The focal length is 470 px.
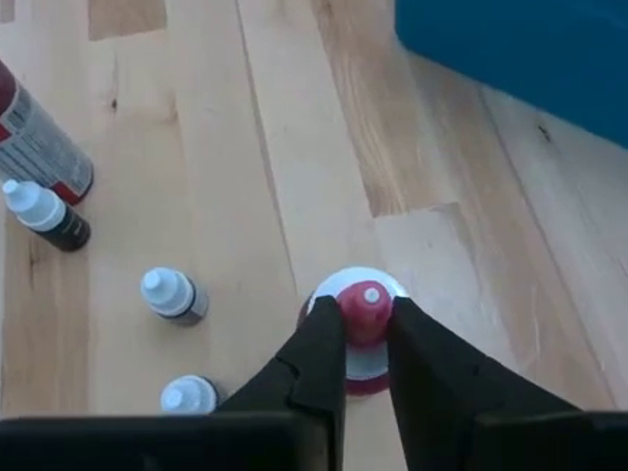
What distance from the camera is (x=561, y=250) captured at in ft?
0.723

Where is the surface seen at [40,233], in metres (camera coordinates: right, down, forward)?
(-0.119, -0.001, 0.203)

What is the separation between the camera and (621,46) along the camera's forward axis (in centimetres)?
19.2

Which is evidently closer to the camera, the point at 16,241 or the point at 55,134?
the point at 55,134

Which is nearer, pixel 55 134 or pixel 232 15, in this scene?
pixel 55 134

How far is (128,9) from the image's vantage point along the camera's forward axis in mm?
283

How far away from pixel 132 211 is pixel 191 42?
0.110 meters

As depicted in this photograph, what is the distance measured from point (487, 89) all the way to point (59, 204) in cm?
22.4

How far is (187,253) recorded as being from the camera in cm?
22.3

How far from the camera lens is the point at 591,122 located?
237 millimetres

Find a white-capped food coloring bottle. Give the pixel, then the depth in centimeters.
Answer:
(359, 297), 10.8 centimeters

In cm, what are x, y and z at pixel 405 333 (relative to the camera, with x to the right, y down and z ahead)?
(1.7, 1.8, 8.5)

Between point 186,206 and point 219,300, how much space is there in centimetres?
5.2

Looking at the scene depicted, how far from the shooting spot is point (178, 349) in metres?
0.206

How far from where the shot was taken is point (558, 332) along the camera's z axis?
0.675 feet

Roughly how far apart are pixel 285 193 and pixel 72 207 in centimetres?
10.6

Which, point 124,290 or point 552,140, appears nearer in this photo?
point 124,290

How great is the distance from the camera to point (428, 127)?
24.8 cm
